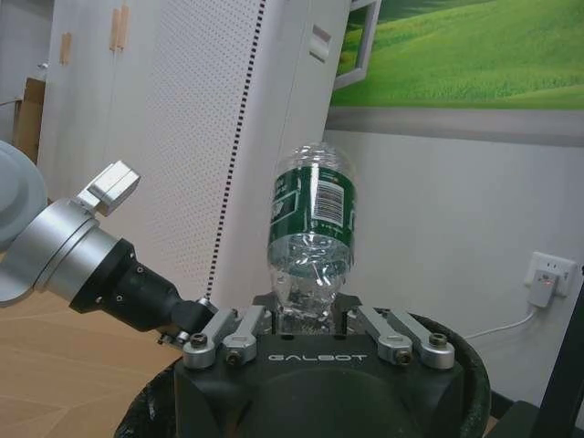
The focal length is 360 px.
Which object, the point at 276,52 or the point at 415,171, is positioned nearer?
the point at 276,52

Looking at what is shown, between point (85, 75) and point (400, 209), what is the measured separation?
5.115ft

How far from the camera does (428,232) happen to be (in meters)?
1.048

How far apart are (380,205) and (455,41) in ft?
1.713

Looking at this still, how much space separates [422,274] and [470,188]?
0.278 meters

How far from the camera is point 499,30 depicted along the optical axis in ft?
3.077

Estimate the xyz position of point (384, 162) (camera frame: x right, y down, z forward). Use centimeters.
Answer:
(31.6, -19.3, 115.7)

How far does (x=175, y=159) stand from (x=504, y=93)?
898mm

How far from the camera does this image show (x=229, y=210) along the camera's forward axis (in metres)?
0.851

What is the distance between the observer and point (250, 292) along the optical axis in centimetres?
94.5

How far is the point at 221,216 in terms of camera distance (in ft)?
2.810

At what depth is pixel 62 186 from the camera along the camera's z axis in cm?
184.3

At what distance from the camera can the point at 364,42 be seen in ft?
4.022

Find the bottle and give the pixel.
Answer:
(310, 224)

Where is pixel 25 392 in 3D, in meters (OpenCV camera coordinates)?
(-0.496, 0.323, 0.671)

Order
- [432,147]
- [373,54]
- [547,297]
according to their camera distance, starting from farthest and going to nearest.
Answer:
[373,54], [432,147], [547,297]

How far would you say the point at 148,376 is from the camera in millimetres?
791

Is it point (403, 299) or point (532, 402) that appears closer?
point (532, 402)
